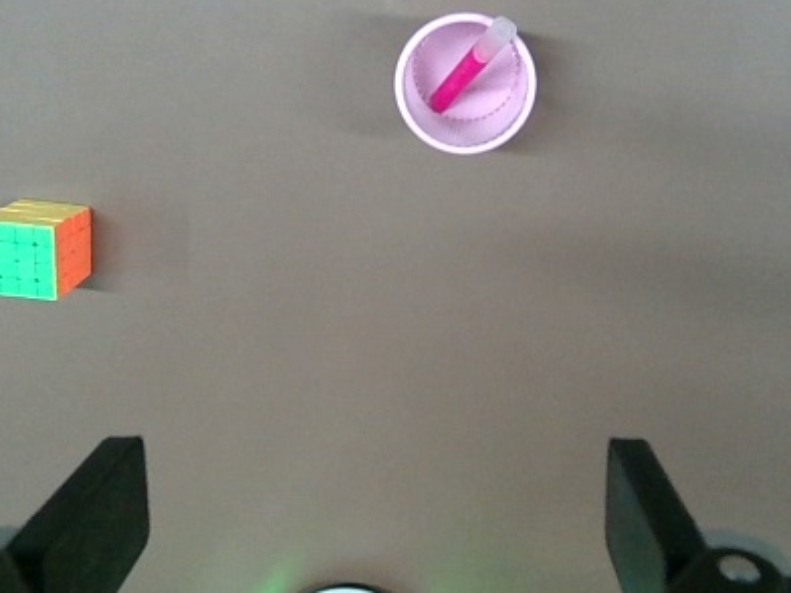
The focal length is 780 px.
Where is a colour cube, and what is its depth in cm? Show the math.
Location: (33, 243)
Opposite edges: (32, 297), (36, 200)
Size in the image = √((36 − 32)² + (297 − 200)²) = 97 px
True size ≈ 7.9 cm
Depth = focal length × true size / size in the image = 780 × 7.9 / 97 = 63.5 cm
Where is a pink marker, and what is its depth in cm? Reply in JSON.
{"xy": [499, 35], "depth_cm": 48.6}
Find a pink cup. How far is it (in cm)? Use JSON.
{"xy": [483, 132], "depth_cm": 54.6}
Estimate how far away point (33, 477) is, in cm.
70.4
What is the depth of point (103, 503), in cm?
13.1
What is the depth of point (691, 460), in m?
0.67
